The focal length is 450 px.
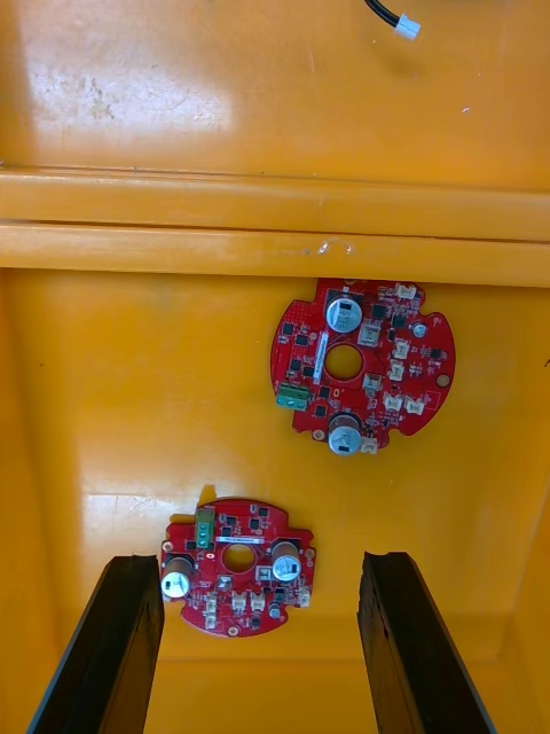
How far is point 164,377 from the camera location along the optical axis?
0.778 feet

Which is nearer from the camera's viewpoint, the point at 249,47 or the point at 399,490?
the point at 249,47

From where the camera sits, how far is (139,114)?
0.648ft

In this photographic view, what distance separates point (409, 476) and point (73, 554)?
0.207m

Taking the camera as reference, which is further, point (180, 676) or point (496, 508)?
point (180, 676)

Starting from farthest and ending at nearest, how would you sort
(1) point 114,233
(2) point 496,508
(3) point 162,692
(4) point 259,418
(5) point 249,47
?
(3) point 162,692
(2) point 496,508
(4) point 259,418
(5) point 249,47
(1) point 114,233

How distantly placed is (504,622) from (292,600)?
0.492ft

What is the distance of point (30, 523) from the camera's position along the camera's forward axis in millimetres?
256

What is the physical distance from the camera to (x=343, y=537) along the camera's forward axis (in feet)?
0.889

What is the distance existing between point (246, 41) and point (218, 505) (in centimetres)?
23.2

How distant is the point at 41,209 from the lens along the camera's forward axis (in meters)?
0.149

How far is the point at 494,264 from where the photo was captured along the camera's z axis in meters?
0.156

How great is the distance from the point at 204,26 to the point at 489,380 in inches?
8.53

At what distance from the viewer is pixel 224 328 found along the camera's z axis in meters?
0.229

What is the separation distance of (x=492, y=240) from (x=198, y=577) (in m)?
0.235

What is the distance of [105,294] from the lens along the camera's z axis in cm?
22.3

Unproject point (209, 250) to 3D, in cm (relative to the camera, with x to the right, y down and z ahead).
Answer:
(-1.9, -3.6, 15.3)

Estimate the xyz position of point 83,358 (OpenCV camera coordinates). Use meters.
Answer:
(-0.094, 0.001, 0.233)

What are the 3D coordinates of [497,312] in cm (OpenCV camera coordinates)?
(11.9, -2.2, 22.8)

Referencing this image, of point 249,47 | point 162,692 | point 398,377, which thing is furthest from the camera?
point 162,692

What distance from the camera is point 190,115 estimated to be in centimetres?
19.8

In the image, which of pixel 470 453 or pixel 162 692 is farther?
pixel 162 692

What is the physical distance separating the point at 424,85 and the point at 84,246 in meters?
0.161
